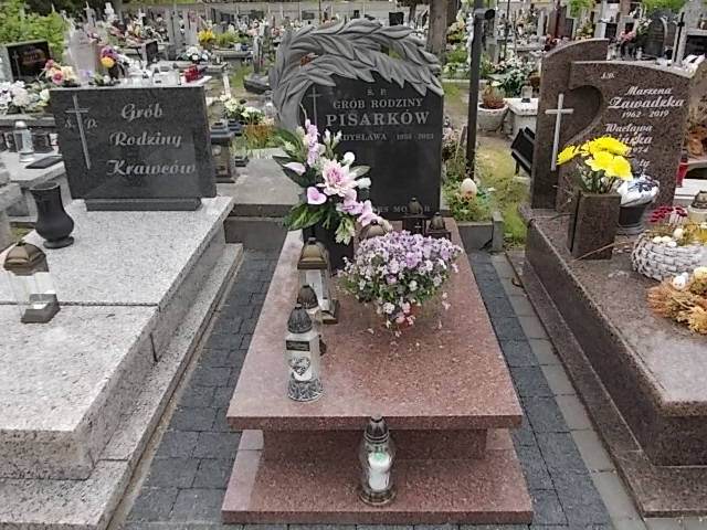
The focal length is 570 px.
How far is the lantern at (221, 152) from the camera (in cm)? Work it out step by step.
Edge pixels: (220, 122), (225, 183)
Real span ≈ 41.0 cm
Span in the image = √((225 - 220)² + (183 - 122)²) = 61 px
Depth = focal length × real span / span in the image = 570 × 41.0 / 61 = 383.1 cm
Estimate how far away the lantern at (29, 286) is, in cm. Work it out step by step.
Edge pixels: (16, 242), (46, 322)
Real span ≈ 34.1 cm
Span in the image = √((46 - 16)² + (322 - 242)²) = 85 px
Depth = focal length × real span / span in the image = 570 × 34.1 / 85 = 228.7 cm
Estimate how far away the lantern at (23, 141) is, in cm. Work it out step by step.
Edge pixels: (20, 120), (28, 162)
Real span ≈ 32.8 cm
Span in the image = √((28 - 20)² + (162 - 120)²) = 43 px
Depth = focal length × real span / span in the image = 570 × 32.8 / 43 = 434.8 cm
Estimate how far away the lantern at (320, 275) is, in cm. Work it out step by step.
Edge pixels: (309, 237), (326, 323)
Real span ≈ 33.8 cm
Span in the image = √((326 - 309)² + (323 - 237)²) = 88 px
Depth = focal length × real span / span in the image = 570 × 33.8 / 88 = 218.9 cm
